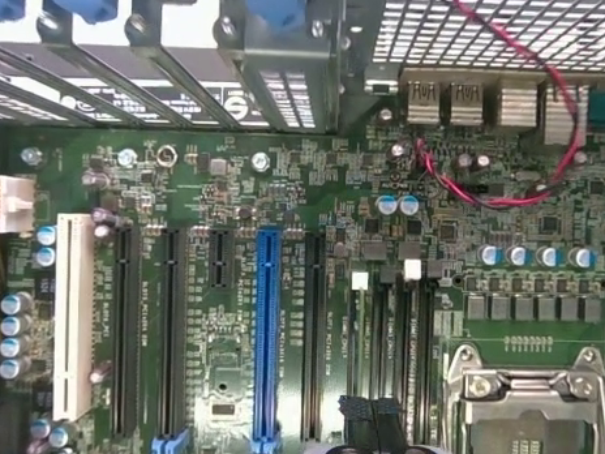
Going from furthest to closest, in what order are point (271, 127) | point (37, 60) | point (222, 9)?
1. point (271, 127)
2. point (37, 60)
3. point (222, 9)

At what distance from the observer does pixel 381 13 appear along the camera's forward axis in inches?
5.65

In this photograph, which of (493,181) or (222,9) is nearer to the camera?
(222,9)

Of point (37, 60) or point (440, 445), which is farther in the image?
point (440, 445)

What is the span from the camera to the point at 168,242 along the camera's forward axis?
224 mm

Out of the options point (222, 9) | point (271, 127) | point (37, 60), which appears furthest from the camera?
point (271, 127)

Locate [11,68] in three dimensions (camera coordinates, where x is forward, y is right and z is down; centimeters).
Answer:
(14.8, -8.1, -4.4)

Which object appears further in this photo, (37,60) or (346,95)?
(346,95)

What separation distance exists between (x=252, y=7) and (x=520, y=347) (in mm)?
188

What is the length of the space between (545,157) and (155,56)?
0.174 m

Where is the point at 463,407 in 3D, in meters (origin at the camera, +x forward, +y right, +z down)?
(0.221, 0.071, 0.080)

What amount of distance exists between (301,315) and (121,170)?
10.3 cm

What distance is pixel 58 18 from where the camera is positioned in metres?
0.122

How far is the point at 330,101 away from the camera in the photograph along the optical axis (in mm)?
173

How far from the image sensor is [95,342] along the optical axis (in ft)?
0.771

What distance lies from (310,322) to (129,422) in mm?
90

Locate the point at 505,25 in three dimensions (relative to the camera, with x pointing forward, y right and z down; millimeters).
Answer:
(145, 59, -59)

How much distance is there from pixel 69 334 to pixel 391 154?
0.513ft

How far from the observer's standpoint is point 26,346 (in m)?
0.235

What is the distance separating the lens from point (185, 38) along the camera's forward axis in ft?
0.403

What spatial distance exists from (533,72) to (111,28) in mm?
148

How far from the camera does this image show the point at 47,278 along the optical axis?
0.234 meters

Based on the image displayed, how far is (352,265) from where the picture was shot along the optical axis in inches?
9.00
